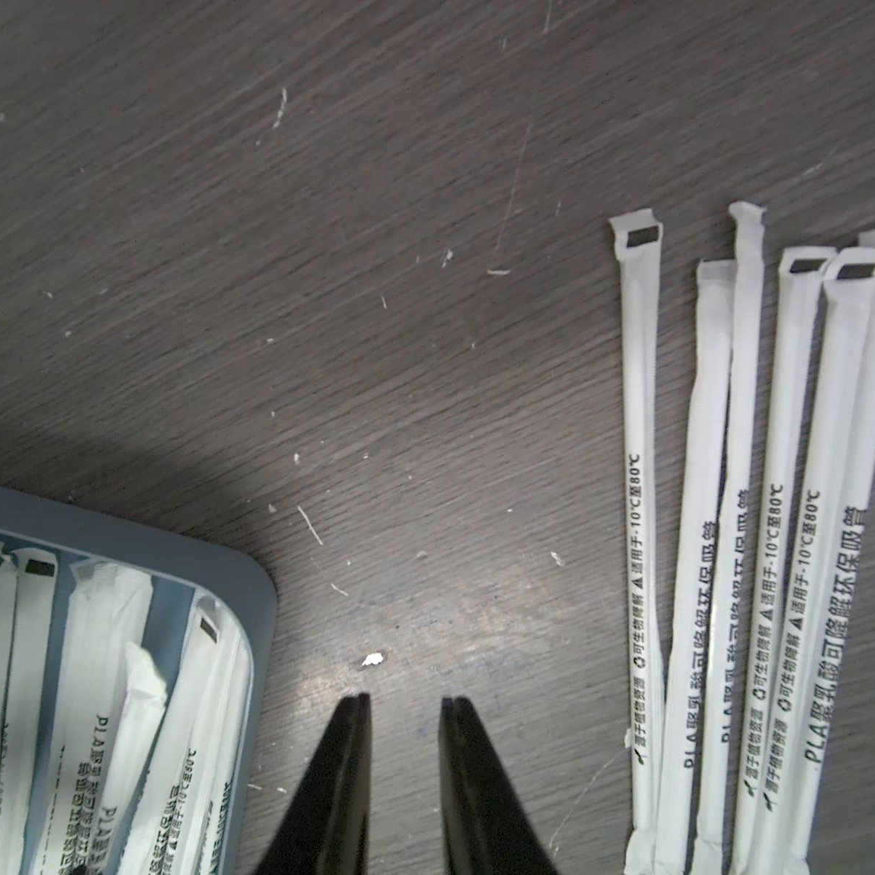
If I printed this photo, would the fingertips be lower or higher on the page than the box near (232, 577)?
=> lower
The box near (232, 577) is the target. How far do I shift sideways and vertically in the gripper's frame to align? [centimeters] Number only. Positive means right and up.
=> -6.7, -3.0
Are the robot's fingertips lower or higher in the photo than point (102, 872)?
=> higher
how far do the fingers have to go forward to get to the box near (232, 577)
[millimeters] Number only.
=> 71
